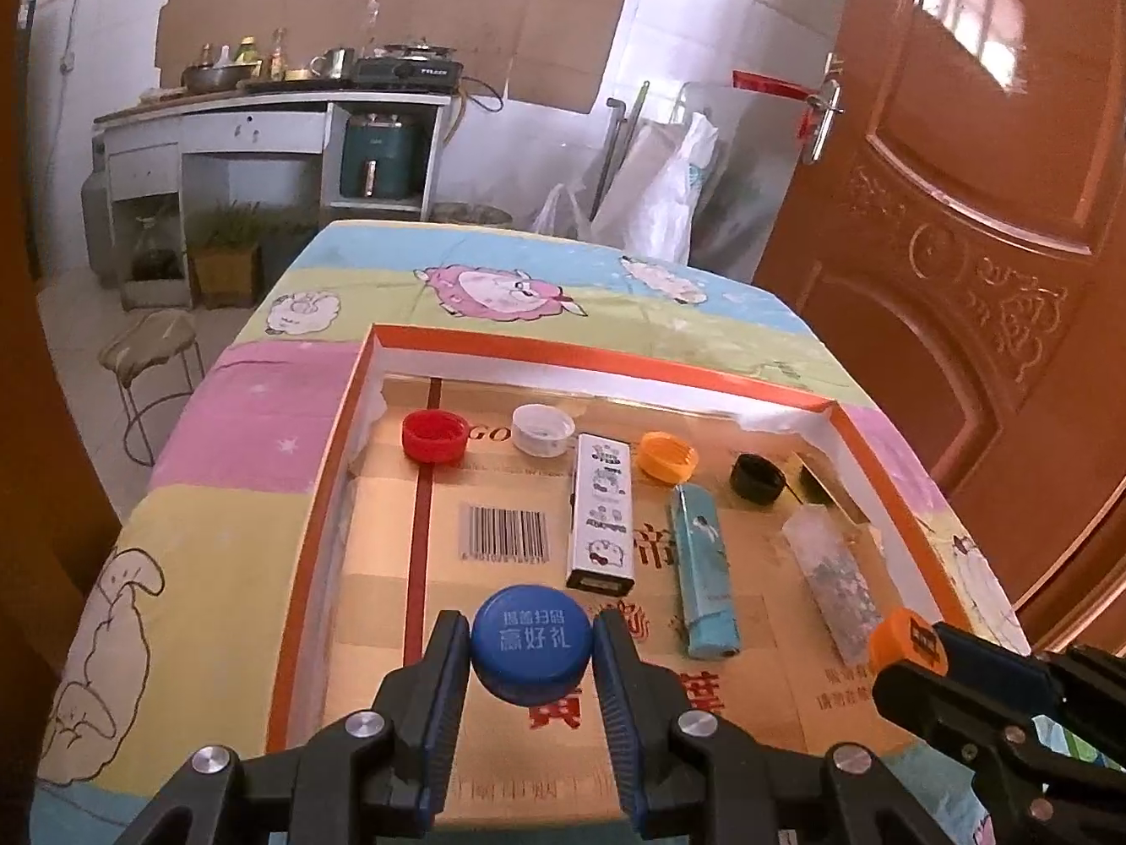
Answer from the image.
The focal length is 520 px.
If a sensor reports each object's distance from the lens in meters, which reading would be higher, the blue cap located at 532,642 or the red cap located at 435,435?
the red cap
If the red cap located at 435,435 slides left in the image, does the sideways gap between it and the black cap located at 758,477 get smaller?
no
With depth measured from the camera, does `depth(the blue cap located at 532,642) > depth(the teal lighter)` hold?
no
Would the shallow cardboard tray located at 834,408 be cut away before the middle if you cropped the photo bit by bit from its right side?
yes
